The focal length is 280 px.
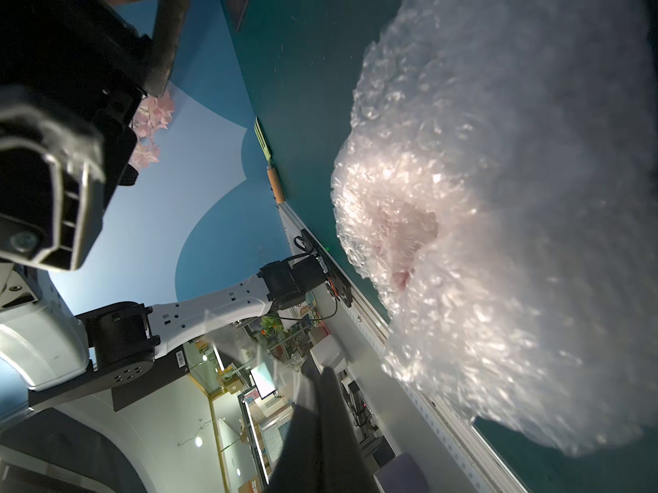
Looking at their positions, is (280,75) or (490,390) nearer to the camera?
(490,390)

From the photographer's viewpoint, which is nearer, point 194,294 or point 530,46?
point 530,46

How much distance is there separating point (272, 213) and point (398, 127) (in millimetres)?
695

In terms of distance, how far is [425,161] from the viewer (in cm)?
8.4

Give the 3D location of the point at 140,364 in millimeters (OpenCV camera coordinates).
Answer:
(-263, 152, 372)

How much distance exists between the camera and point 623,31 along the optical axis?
7.0 centimetres

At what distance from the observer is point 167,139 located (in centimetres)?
56.3

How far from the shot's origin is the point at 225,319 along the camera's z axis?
1.558ft

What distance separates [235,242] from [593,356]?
0.75 m

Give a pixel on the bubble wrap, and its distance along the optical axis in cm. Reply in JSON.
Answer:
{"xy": [515, 234], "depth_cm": 7.4}

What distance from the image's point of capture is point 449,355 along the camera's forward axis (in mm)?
92

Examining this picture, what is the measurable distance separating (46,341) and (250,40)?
46.3 cm

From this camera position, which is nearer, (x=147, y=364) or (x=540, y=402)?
(x=540, y=402)

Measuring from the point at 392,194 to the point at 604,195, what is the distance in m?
0.05

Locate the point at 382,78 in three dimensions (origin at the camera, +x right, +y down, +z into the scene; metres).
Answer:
(0.018, -0.053, 0.094)

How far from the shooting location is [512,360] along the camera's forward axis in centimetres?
7.9

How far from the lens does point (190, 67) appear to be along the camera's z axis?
53.2cm

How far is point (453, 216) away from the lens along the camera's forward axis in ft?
0.28
